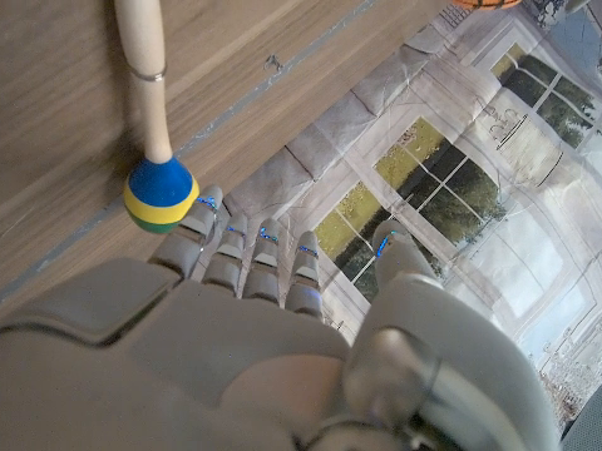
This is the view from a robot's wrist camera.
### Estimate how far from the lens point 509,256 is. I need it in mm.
It's roughly 550 mm from the lens.

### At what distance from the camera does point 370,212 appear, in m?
It's roughly 0.578 m from the lens.

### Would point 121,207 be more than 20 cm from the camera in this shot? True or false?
True.

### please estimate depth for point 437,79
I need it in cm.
Estimated at 62.0 cm.

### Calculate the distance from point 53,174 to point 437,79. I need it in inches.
27.1 in or so.

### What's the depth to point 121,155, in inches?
8.0 in from the camera.

